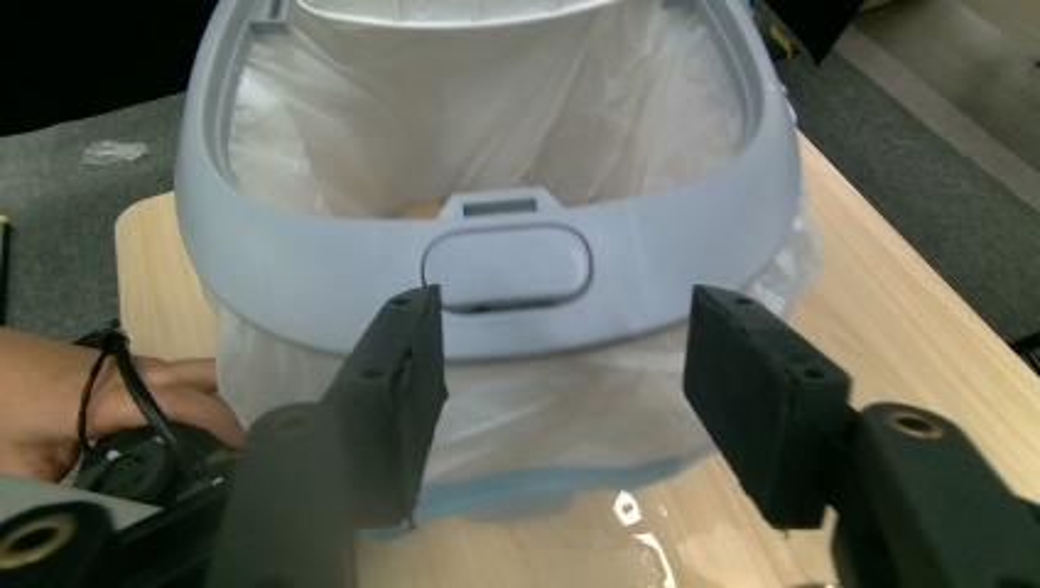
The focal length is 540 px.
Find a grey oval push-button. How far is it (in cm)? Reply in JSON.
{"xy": [499, 268], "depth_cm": 13.1}
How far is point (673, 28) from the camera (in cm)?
21.4
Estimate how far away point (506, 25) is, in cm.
23.6
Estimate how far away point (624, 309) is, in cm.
12.9
